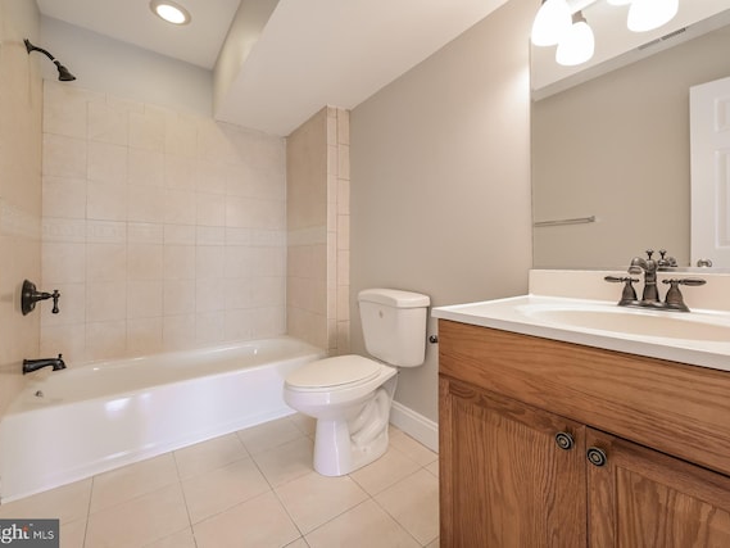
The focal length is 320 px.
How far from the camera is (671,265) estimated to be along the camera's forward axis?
89cm

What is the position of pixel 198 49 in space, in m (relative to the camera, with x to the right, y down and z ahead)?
(-1.11, -1.51, 2.23)

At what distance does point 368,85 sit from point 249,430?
2.12 metres

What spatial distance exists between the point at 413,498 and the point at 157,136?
2625 mm

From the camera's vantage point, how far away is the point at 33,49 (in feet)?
5.48

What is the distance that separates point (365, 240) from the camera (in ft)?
6.94

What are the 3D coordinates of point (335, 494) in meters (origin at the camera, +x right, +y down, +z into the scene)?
(-0.12, 0.90, 1.33)

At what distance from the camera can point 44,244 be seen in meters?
1.97

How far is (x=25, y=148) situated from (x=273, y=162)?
1.43m

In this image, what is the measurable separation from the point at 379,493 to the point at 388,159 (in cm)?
168

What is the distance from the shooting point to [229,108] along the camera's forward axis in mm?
2280

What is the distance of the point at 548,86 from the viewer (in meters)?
1.16

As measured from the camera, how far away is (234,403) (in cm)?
190

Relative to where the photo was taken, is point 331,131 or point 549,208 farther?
point 331,131

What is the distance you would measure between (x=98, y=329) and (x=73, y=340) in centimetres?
12

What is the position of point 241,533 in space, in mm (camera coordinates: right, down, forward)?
(-426, 905, 1153)

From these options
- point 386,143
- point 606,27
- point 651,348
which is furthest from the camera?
point 386,143

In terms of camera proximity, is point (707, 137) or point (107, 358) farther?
point (107, 358)

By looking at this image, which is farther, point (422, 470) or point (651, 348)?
point (422, 470)

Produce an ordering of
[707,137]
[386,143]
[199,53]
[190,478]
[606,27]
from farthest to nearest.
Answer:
[199,53]
[386,143]
[190,478]
[606,27]
[707,137]

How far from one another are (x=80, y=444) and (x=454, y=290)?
182 centimetres

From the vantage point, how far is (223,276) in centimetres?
253

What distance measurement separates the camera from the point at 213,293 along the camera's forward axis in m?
2.48
